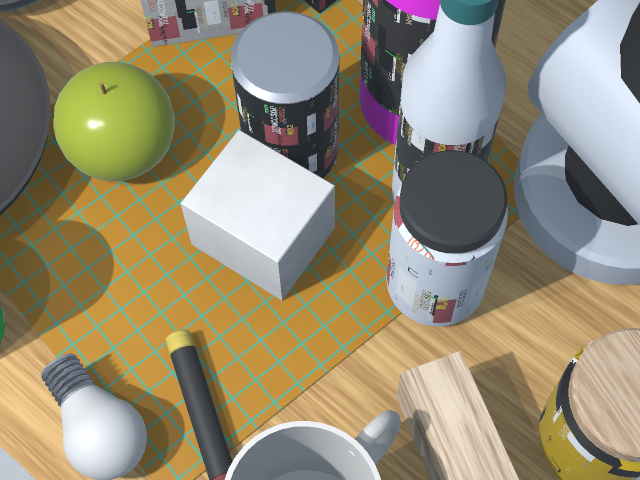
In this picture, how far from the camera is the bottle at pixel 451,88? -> 63.4 centimeters
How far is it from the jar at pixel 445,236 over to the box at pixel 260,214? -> 13.3 centimeters
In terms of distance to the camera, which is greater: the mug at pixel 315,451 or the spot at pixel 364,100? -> the spot at pixel 364,100
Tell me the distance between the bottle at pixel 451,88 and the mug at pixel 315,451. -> 22.1 centimeters
